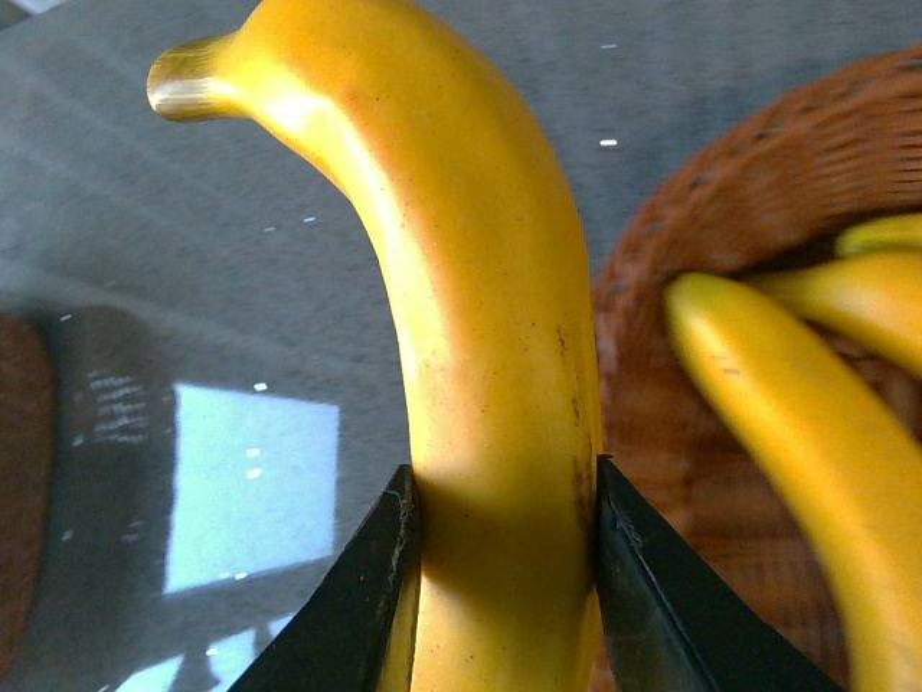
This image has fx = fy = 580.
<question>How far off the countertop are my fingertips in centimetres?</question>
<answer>The tips are 16.1 centimetres up.</answer>
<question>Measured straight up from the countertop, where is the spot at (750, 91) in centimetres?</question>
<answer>It's 2.2 centimetres up.</answer>
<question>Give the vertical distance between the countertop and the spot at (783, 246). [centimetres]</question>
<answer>It's 4.0 centimetres up.</answer>
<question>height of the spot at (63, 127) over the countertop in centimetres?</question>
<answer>Its height is 0.0 centimetres.</answer>
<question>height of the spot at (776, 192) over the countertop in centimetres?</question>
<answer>It's 5.9 centimetres up.</answer>
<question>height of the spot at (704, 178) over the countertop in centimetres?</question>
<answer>Its height is 7.8 centimetres.</answer>
